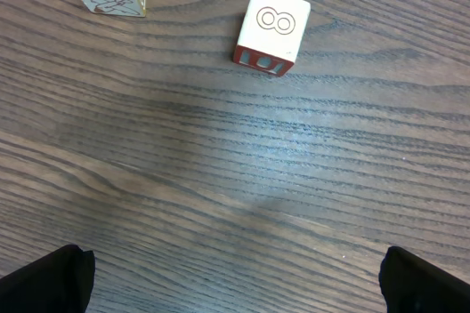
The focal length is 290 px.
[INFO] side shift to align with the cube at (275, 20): 2.5 cm right
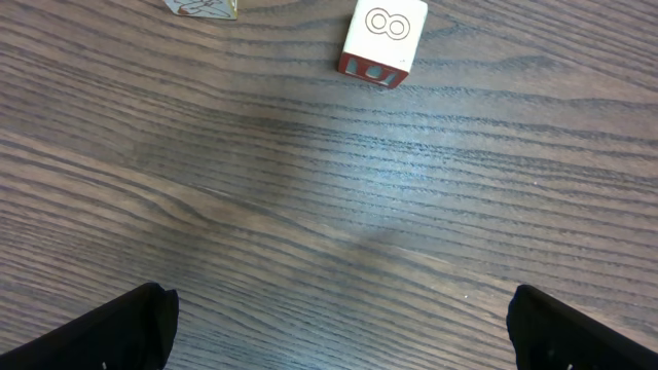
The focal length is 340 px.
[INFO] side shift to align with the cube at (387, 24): 2.5 cm right
